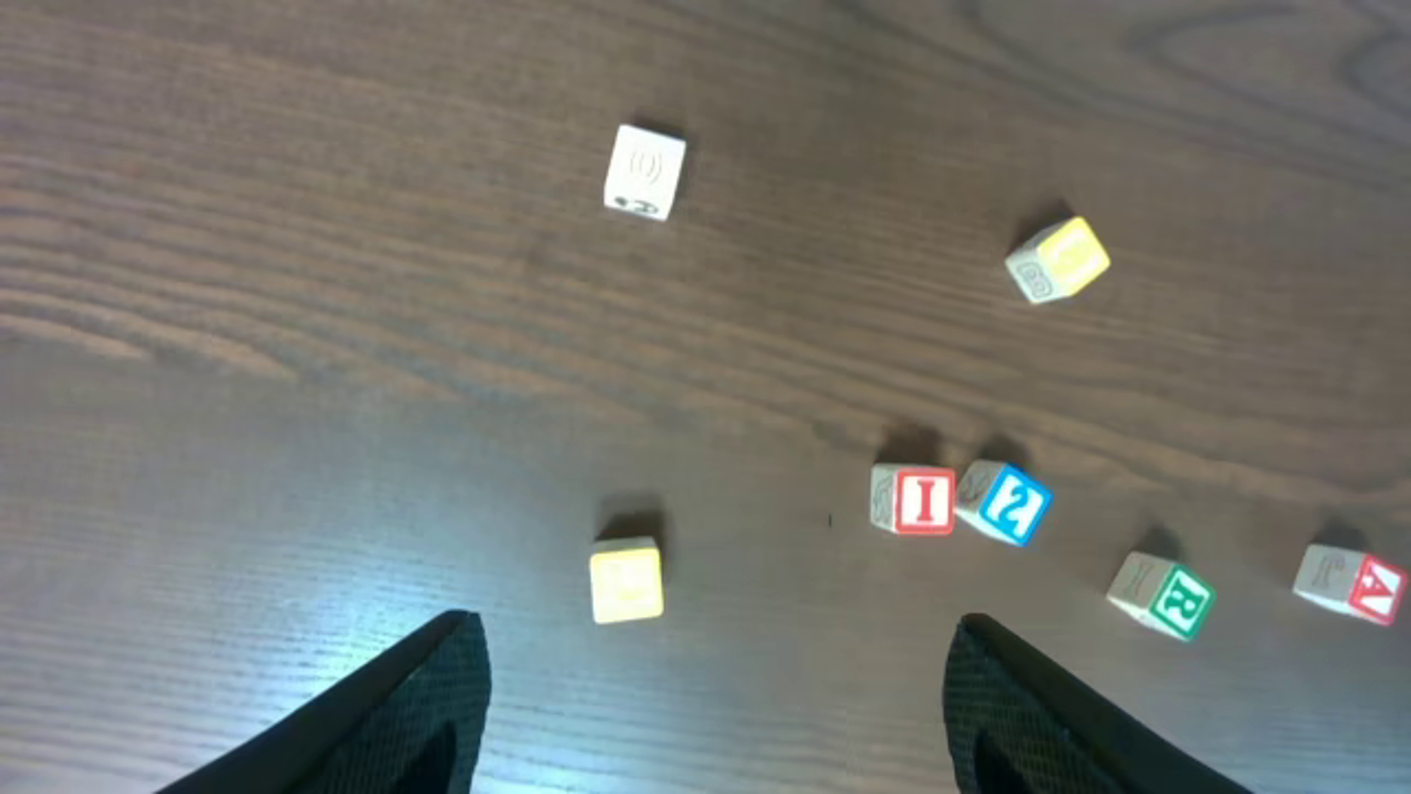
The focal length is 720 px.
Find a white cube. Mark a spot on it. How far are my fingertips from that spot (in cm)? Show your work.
Where the fingertips would meet: at (703, 651), depth ~ 9.5 cm
White cube: at (642, 170), depth ~ 31.7 cm
Ahead = object depth - fingertip depth = 31.7 - 9.5 = 22.2 cm
Right of the fingertips ~ -2.9 cm
Down from the fingertips ~ -13.4 cm
Total distance = sqrt(ahead**2 + right**2 + down**2) = sqrt(22.2**2 + (-2.9)**2 + (-13.4)**2) = 26.1 cm
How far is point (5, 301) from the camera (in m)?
0.303
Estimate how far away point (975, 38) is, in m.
0.376
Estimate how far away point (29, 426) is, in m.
0.303
